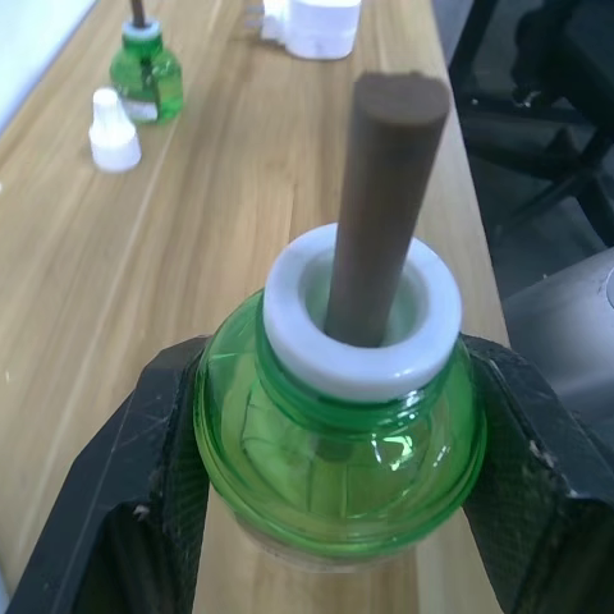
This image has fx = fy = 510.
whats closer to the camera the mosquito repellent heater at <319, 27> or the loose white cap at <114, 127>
The loose white cap.
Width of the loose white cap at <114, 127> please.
22 mm.
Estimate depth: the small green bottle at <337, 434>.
66 mm.
